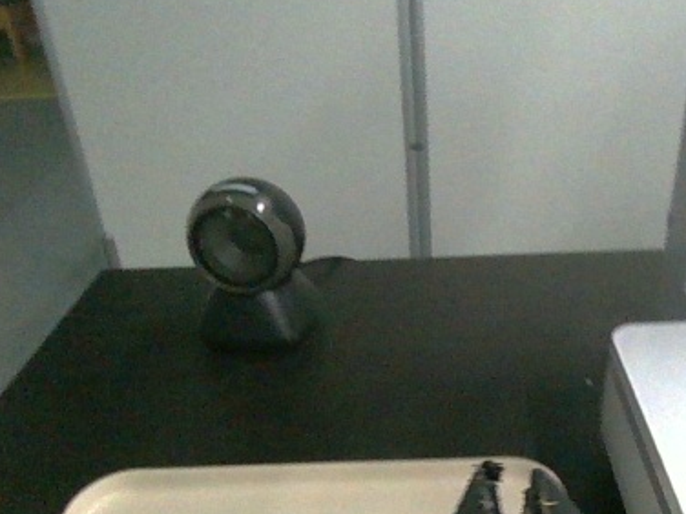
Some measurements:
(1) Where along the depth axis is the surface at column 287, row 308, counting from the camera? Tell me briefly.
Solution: Somewhere near 609 millimetres.
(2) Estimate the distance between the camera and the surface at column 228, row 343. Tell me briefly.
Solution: Somewhere near 608 millimetres.
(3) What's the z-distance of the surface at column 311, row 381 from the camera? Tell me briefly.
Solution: Somewhere near 560 millimetres.
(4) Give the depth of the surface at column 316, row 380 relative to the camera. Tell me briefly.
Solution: Around 562 millimetres.
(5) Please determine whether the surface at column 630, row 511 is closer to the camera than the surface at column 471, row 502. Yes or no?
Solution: no
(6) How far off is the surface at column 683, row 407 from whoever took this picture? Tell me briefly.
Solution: About 354 millimetres from the camera.
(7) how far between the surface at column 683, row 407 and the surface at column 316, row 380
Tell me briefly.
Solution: 285 millimetres
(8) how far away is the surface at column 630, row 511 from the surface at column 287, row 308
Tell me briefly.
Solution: approx 325 millimetres
